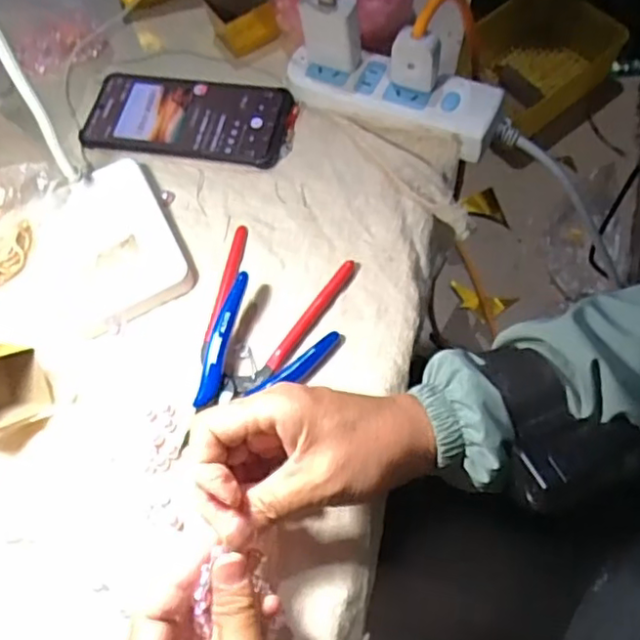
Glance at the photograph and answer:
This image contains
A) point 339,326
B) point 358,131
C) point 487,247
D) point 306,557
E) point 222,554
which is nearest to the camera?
point 222,554

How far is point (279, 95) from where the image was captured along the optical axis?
49.8 centimetres

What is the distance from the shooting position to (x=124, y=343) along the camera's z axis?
1.408 feet

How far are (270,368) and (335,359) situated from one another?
0.04 metres

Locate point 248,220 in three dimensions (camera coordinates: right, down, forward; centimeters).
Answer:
(-5.3, -7.4, 46.3)

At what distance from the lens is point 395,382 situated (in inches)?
15.99

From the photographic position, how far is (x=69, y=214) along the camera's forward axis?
45.3cm

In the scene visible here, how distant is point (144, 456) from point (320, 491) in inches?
5.30

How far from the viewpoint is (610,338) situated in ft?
1.14

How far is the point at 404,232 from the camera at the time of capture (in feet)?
1.47

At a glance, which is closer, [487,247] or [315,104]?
[315,104]

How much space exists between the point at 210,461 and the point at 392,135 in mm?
286

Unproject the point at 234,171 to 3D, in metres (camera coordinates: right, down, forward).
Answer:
(-0.067, -0.115, 0.483)

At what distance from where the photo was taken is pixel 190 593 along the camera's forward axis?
1.031 ft

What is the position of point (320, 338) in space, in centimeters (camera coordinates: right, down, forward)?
(0.0, 1.2, 42.0)

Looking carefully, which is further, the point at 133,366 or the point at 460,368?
the point at 133,366

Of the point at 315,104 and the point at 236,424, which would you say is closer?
the point at 236,424

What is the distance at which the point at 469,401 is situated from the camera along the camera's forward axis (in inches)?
13.07

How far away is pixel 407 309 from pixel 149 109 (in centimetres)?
26.6

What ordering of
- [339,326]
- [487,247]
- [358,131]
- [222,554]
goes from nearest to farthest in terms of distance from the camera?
[222,554]
[339,326]
[358,131]
[487,247]

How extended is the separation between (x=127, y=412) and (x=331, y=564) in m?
0.16

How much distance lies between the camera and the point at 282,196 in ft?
1.54

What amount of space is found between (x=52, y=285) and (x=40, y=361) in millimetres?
55
